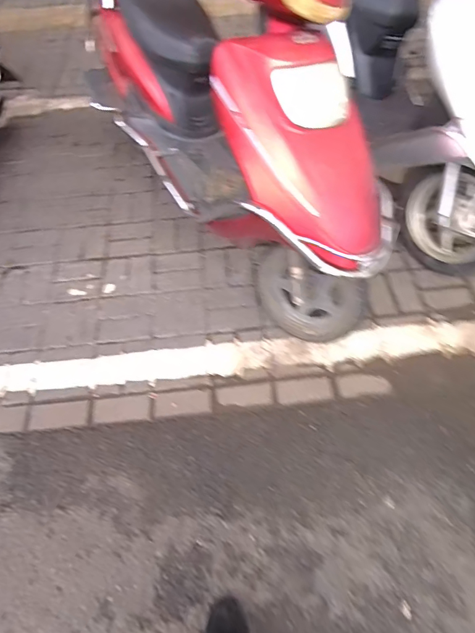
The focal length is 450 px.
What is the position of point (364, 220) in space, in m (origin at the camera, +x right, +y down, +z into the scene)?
(0.353, -0.270, 1.210)

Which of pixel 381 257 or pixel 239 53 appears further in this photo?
pixel 381 257

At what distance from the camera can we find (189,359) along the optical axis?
5.292ft

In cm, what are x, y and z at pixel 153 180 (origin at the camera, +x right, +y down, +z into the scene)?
(-42.0, -68.9, 218.9)

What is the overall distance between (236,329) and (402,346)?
0.608 meters

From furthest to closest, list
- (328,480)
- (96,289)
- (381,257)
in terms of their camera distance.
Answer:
(96,289) > (328,480) > (381,257)

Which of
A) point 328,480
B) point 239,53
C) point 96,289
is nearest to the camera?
point 239,53

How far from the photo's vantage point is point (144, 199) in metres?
2.053

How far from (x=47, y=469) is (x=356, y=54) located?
203.4cm

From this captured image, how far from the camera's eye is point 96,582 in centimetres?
128.6

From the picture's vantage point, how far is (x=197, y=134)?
174.5 centimetres

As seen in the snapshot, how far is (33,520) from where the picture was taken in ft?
4.474

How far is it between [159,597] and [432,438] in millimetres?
916

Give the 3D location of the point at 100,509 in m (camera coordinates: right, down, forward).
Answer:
(-0.404, 0.562, 1.383)

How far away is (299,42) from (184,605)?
1493mm

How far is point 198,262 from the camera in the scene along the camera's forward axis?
6.052ft

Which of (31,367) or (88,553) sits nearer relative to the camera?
(88,553)

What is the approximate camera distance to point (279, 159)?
1135 millimetres

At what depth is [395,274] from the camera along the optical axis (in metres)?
1.783

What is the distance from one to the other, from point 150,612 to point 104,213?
1.580m

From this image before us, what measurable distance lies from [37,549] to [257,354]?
0.866 meters

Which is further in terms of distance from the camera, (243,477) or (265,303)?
(265,303)

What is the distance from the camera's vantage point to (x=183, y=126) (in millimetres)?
1733
